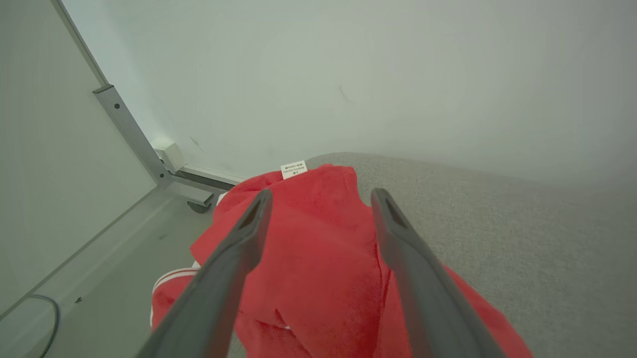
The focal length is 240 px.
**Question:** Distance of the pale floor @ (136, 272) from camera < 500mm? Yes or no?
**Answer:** No.

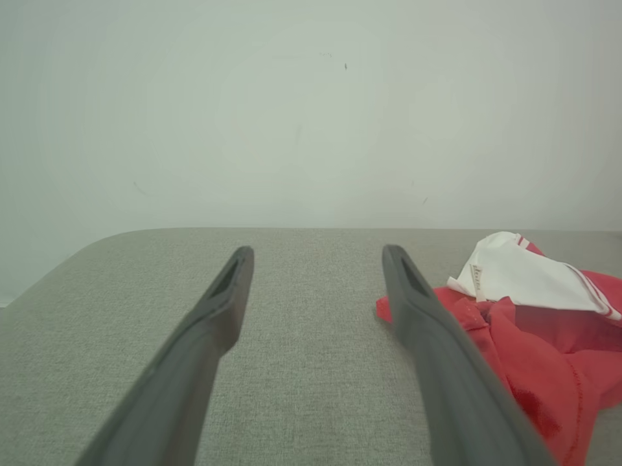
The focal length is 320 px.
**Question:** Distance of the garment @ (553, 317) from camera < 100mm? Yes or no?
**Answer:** No.

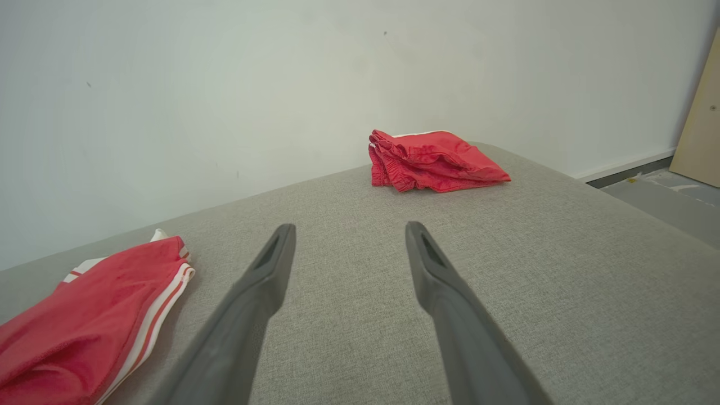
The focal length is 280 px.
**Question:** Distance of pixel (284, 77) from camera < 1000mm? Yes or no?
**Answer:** Yes.

